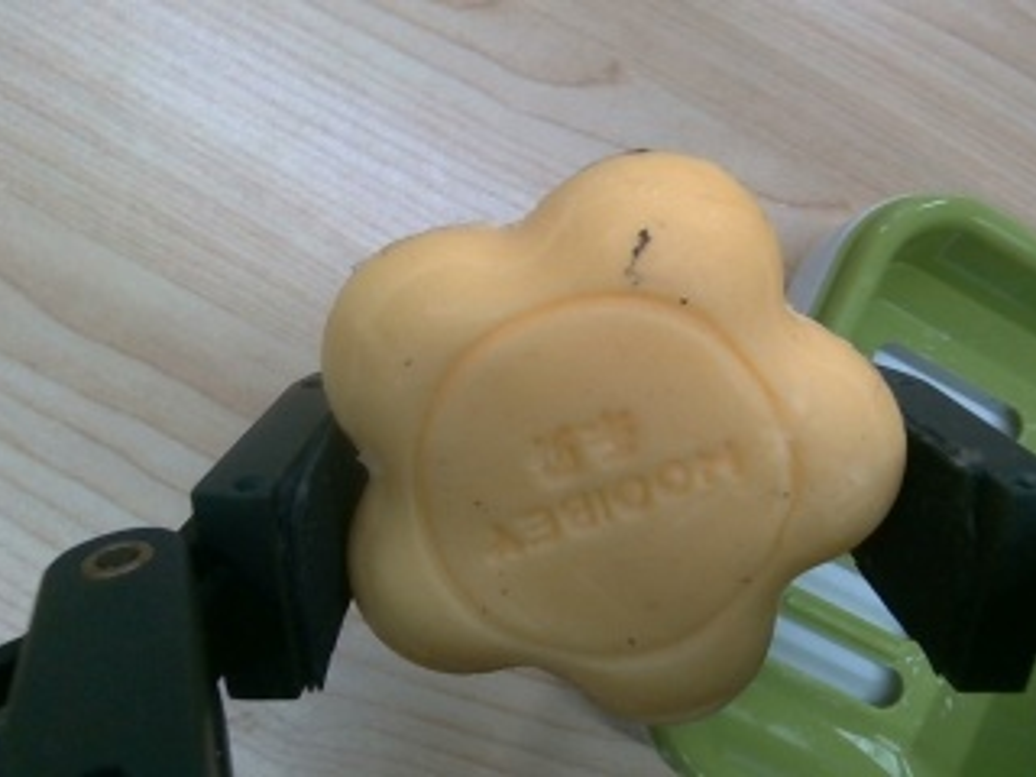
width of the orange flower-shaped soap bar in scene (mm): 57
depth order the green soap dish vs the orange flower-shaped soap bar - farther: green soap dish
